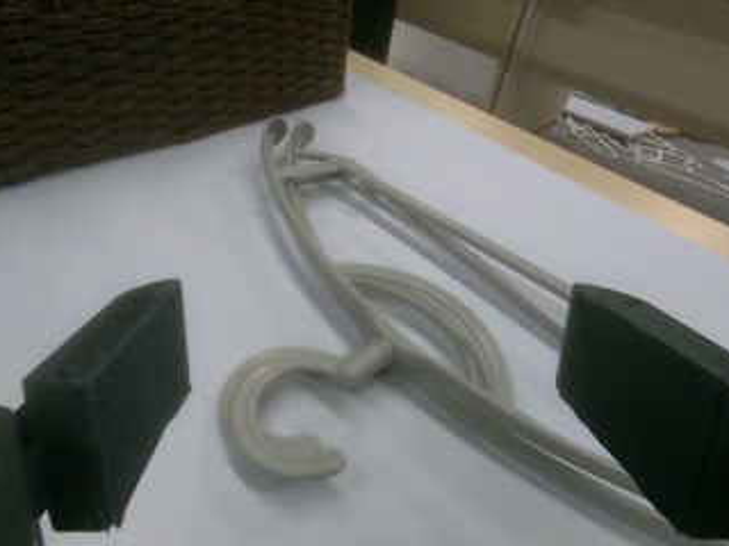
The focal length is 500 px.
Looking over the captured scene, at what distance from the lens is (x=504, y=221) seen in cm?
37.3

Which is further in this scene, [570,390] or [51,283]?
[51,283]

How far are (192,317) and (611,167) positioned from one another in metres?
2.020

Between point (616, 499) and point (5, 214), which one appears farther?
point (5, 214)

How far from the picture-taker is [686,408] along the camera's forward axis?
0.243 feet

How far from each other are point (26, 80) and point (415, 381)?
1.002 feet

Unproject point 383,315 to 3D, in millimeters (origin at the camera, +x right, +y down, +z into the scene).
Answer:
(10, 24, 281)

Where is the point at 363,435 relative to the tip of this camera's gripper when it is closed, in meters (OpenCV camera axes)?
(-0.001, 0.067, 0.113)

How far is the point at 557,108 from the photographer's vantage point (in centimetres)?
212.6

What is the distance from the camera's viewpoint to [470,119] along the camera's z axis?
550 millimetres

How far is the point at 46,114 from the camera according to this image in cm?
31.9

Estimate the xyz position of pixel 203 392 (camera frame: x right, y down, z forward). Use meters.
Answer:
(-0.076, 0.057, 0.230)

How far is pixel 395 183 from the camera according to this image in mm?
395

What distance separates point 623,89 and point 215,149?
1.497m

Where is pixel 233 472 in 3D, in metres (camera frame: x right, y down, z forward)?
(-0.055, 0.084, 0.204)

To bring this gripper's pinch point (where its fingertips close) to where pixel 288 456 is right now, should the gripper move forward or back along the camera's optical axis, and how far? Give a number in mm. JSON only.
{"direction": "forward", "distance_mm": 93}

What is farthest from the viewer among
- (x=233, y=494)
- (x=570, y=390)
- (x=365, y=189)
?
(x=365, y=189)

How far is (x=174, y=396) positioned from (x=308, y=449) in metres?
0.132

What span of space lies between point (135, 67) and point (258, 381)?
0.844 feet

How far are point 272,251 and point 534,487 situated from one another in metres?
0.195

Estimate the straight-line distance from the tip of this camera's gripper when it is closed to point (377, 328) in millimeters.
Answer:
147

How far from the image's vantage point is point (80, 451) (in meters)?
0.062

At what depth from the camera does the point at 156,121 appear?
14.77 inches

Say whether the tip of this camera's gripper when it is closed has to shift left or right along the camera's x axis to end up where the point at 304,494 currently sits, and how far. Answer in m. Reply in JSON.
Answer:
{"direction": "left", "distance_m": 0.025}

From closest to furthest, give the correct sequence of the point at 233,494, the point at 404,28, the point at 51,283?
the point at 233,494 < the point at 51,283 < the point at 404,28

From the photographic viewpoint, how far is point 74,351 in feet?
0.223

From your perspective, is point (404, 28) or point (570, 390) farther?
point (404, 28)
